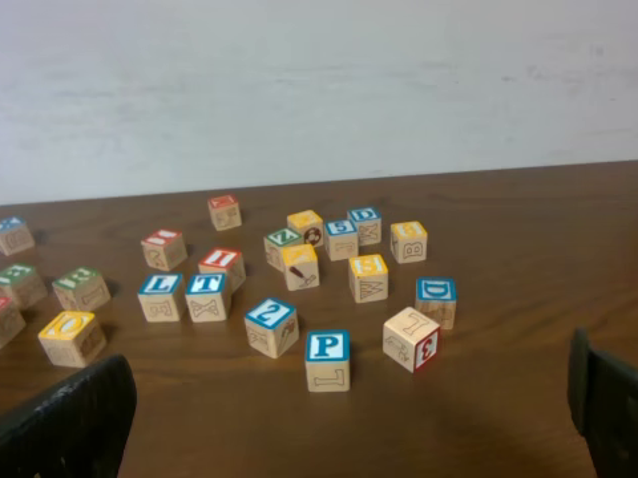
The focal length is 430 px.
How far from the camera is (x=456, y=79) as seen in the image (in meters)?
0.56

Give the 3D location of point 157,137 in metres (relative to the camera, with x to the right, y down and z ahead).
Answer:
(-0.212, -0.135, 0.584)

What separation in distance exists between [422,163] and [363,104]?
123 millimetres

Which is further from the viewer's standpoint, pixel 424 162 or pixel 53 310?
pixel 424 162

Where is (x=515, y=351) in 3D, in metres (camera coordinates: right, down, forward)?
(0.151, 0.086, 0.320)

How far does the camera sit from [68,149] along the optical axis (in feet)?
1.93

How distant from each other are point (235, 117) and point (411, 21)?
0.835ft

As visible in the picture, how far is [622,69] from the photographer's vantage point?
1.848ft

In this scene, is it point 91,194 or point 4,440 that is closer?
point 4,440

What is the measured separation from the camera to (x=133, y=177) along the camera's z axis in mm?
609

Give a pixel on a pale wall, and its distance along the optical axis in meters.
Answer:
(326, 80), 0.558 meters

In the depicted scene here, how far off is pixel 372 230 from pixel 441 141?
9.03 inches

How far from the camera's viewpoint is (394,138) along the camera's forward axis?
59.8cm

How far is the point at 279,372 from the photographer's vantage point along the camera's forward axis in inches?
12.72

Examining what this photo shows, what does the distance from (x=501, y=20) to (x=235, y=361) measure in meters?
0.51

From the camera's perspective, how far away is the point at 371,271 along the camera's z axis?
374 mm

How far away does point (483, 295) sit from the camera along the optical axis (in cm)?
38.1
